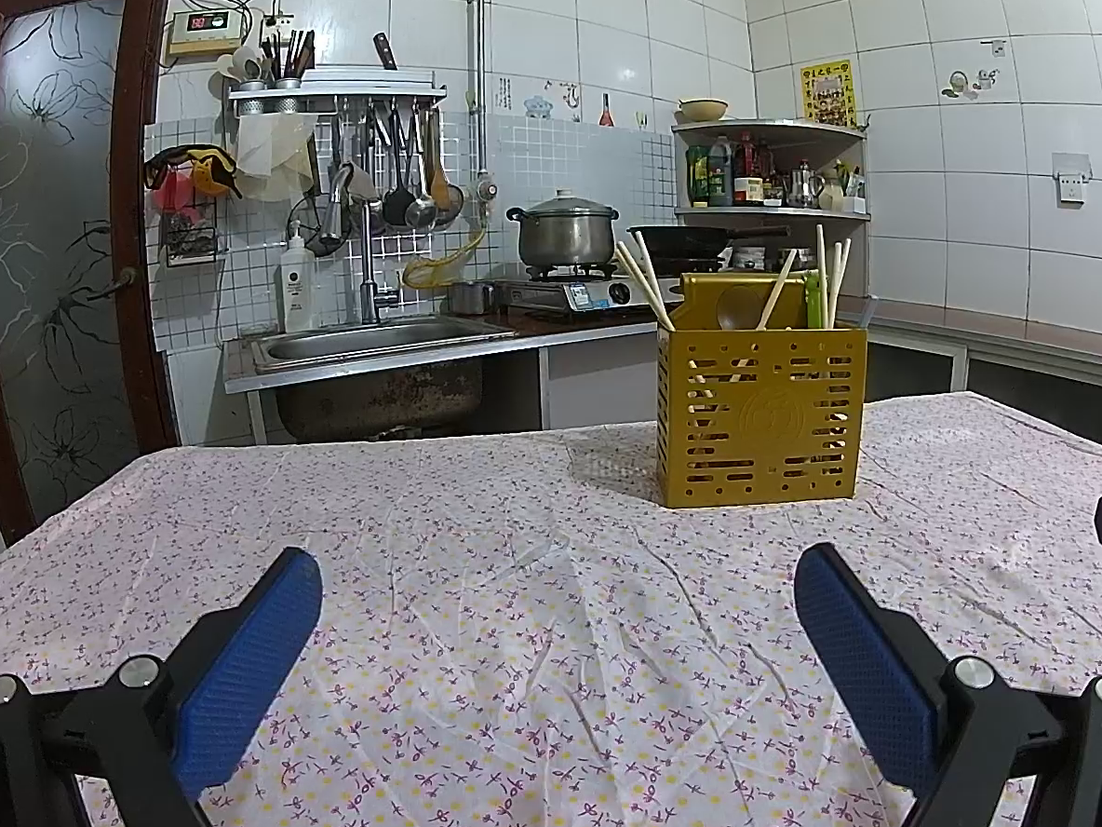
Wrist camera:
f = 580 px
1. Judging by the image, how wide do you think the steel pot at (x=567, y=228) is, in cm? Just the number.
23.2
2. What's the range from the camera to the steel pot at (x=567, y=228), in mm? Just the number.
1369
